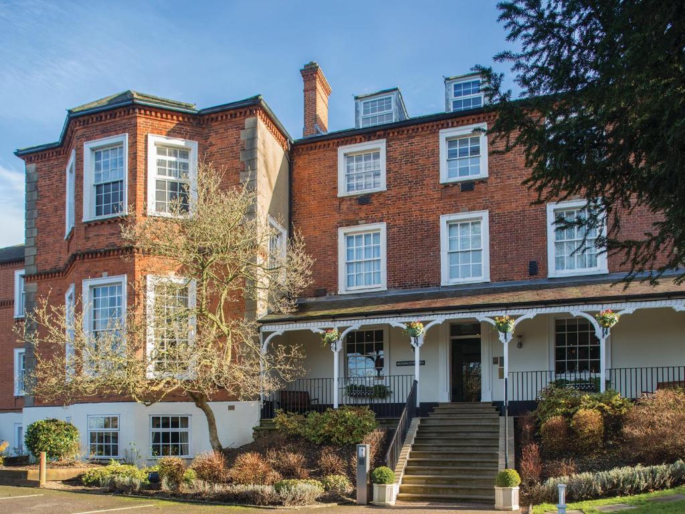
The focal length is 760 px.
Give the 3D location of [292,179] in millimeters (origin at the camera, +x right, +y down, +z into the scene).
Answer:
(-1484, -2321, 22484)

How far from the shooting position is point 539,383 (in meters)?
19.0

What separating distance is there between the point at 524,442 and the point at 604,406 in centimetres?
176

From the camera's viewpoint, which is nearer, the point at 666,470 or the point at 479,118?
the point at 666,470

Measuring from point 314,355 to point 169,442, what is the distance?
15.0 feet

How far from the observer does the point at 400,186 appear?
2120 centimetres

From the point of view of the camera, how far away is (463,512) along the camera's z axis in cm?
1277

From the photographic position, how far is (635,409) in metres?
14.8

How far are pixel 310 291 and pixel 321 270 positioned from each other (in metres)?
0.69

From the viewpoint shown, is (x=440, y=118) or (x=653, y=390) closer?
(x=653, y=390)

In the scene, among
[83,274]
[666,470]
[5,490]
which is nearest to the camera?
[666,470]

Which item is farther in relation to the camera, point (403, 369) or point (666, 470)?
point (403, 369)

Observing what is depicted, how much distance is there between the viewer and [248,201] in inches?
700

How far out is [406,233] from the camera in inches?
823

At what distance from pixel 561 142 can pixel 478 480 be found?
771 centimetres

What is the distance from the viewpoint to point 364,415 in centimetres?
1708

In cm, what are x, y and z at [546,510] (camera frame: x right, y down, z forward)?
(333, 413, 1232)

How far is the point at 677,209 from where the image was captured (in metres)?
8.34

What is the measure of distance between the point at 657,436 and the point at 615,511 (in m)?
2.88

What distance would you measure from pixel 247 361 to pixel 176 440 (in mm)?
3510

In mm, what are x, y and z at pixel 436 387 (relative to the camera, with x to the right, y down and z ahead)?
(2462, 3409, 19781)

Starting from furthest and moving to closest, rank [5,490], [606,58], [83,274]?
[83,274], [5,490], [606,58]

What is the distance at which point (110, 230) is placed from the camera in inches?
763
